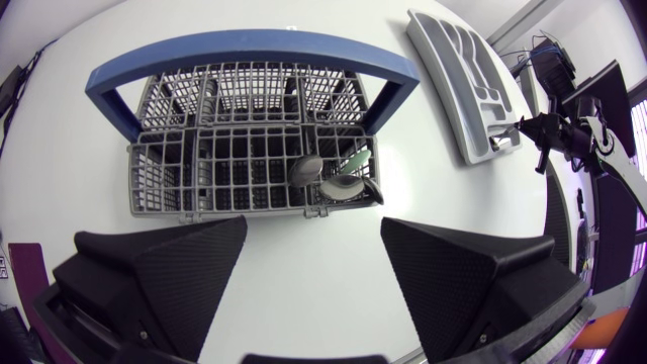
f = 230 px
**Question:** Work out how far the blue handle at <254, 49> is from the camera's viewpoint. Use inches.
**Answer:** 3.5 inches

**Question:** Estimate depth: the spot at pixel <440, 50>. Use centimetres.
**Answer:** 43.0 centimetres

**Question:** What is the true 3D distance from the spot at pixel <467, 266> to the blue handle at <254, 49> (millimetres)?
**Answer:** 112 millimetres

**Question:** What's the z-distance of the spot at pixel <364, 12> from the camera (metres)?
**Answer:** 0.432 metres

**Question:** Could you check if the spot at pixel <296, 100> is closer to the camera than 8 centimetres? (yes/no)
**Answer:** No

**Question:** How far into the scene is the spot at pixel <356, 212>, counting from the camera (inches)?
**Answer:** 12.1 inches

